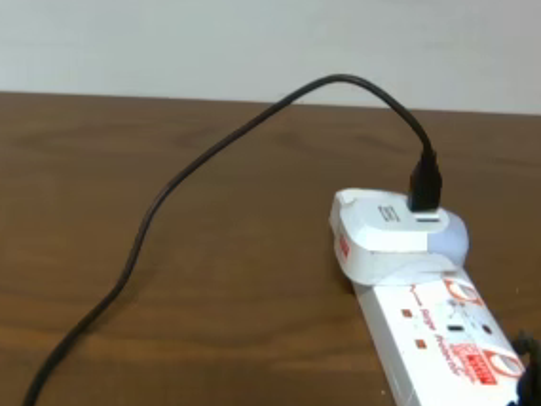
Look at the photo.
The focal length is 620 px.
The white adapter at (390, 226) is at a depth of thirty-four centimetres.
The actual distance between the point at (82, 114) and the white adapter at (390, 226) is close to thirty-three centimetres.
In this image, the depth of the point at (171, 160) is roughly fifty centimetres.
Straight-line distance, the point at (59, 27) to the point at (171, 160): nineteen centimetres.
